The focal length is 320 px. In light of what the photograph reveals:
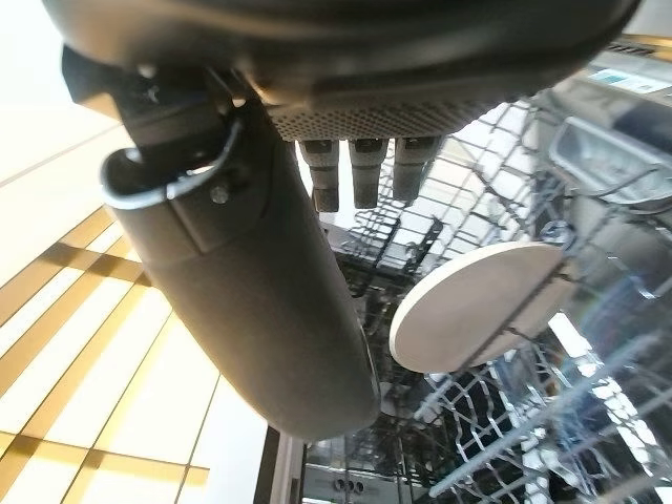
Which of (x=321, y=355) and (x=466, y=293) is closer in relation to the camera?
(x=321, y=355)

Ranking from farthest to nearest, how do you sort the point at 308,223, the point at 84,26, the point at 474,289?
1. the point at 474,289
2. the point at 308,223
3. the point at 84,26

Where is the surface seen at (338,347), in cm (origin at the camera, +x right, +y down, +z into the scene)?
(0.1, 1.9, 7.0)

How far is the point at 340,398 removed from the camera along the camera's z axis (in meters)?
0.076

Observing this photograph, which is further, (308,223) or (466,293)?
(466,293)

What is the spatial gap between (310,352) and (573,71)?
0.070 metres

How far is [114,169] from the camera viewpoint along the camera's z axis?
5.3 cm

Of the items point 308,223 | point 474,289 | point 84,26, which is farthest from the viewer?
point 474,289

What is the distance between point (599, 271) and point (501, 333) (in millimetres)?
131

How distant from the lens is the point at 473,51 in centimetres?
4.8

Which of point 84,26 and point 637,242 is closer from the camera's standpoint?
point 84,26

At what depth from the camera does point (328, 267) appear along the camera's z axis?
0.067m

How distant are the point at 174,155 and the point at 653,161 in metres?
0.423

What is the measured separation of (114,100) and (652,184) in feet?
1.377

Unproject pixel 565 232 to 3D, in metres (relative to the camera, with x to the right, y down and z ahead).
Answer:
(0.294, -0.038, 0.407)

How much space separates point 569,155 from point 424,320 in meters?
0.304

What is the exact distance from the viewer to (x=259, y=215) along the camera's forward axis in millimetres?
54

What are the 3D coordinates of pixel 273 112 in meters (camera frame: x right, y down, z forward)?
(-0.014, -0.033, 0.071)

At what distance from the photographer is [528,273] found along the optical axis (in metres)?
0.310

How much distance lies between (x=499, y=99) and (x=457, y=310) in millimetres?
292

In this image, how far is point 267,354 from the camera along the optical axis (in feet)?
0.214

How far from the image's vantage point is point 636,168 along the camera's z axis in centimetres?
31.9

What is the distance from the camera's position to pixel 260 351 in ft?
0.212
